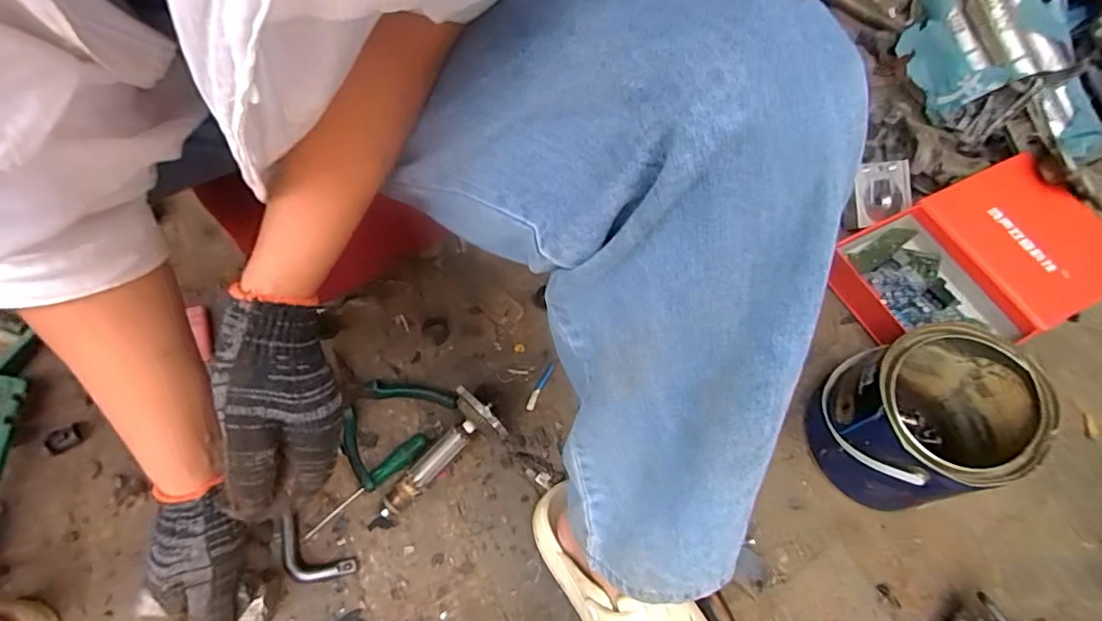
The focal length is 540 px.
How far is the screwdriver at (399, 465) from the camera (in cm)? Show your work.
Opposite edges: (308, 539), (422, 433)
Actual span across the line of sight: about 15.9 cm
Apparent span = sqrt((422 - 308)^2 + (539 - 433)^2) = 156 px
Distance = focal length * actual span / apparent span = 540 * 15.9 / 156 = 55.0 cm
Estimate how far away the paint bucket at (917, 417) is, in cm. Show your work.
Opposite edges: (804, 417), (1060, 417)
Actual span across the line of sight: about 26.0 cm
Apparent span = 1060 - 804 = 256 px
Distance = focal length * actual span / apparent span = 540 * 26.0 / 256 = 54.8 cm
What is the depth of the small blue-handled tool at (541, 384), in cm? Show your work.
Opposite edges: (551, 363), (527, 411)
Actual span across the line of sight: about 6.4 cm
Apparent span = sqrt((551 - 527)^2 + (411 - 363)^2) = 54 px
Distance = focal length * actual span / apparent span = 540 * 6.4 / 54 = 64.0 cm
